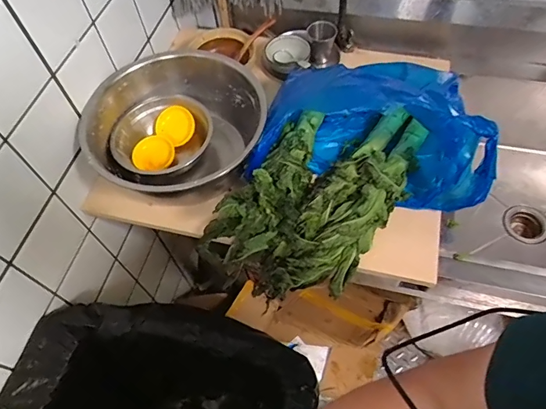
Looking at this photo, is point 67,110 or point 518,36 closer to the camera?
point 67,110

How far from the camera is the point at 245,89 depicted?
0.88m

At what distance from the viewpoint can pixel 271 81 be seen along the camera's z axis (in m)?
1.02

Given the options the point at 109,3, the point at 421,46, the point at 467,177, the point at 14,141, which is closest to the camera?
the point at 14,141

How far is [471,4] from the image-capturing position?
1.02 metres

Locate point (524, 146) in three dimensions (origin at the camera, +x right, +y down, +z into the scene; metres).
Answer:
(0.684, -0.159, 1.145)

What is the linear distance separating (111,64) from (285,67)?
1.265ft

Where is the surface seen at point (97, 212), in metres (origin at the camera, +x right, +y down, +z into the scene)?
(-0.363, 0.017, 0.871)

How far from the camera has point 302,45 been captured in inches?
39.51

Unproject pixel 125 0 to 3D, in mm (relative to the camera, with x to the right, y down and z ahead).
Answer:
(-315, -434, 896)

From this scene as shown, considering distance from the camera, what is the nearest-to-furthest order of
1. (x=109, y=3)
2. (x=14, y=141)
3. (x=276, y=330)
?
(x=14, y=141) → (x=109, y=3) → (x=276, y=330)

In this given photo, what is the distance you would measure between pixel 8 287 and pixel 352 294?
1.05 meters

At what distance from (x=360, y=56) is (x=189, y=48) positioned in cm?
42.7

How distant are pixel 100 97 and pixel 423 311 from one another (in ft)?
3.88

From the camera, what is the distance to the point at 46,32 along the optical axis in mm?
785

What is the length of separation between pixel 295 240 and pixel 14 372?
56.9 centimetres

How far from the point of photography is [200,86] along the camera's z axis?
92.5 cm

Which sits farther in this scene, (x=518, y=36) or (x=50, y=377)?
(x=518, y=36)

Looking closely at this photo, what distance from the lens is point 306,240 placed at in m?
0.76

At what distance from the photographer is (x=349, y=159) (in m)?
0.84

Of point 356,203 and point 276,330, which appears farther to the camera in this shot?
point 276,330

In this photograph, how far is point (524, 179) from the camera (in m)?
1.15

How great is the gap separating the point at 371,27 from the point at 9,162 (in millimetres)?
850
